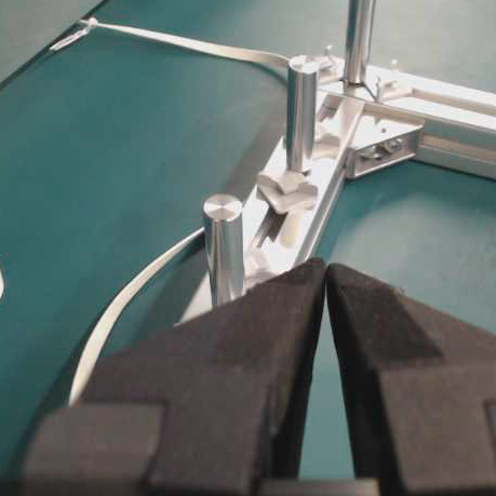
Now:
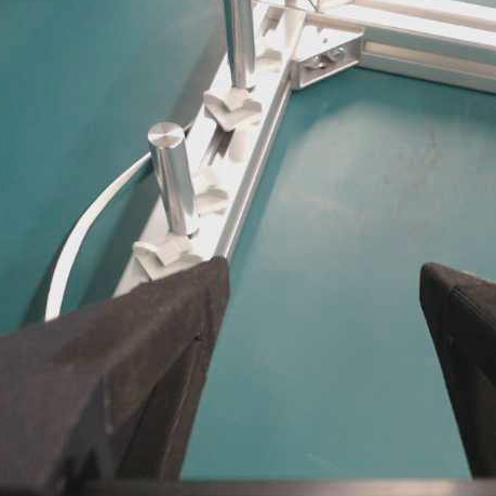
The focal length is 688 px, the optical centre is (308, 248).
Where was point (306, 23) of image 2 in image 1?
[364, 112]
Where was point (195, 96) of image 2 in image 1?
[245, 180]
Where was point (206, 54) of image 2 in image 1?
[258, 141]
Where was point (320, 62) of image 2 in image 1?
[376, 152]
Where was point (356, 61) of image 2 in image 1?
[412, 153]
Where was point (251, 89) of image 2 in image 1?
[306, 173]
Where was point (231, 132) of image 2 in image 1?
[284, 215]
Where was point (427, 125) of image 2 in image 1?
[486, 223]
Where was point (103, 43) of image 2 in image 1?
[154, 124]
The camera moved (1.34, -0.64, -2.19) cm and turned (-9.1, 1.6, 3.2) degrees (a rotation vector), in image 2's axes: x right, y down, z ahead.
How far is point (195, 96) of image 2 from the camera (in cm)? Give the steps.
In image 1: (245, 180)
Lens distortion: small
Corrected for the turn = (245, 180) rotated by (9.1, -1.6, -3.2) degrees = (217, 71)
Disparity in y = 71 − 96 = -25 px
Pixels from centre = 71 − 248 = -177 px
Depth = (focal length × move down − pixels from centre × move ahead) ÷ disparity = (688 × (-0.64) − (-177) × (-2.19)) ÷ (-25) = (-440.32 − 387.63) ÷ (-25) = -827.95 ÷ (-25) = 33.1 cm
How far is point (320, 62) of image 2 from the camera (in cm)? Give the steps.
In image 1: (376, 152)
Lens distortion: small
Corrected for the turn = (376, 152) rotated by (9.1, -1.6, -3.2) degrees = (350, 34)
Disparity in x = 350 − 320 = 30 px
Pixels from centre = 350 − 308 = 42 px
Depth = (focal length × move right − pixels from centre × move ahead) ÷ disparity = (688 × 1.34 − 42 × (-2.19)) ÷ 30 = (921.92 − (-91.98)) ÷ 30 = 1013.9 ÷ 30 = 33.8 cm
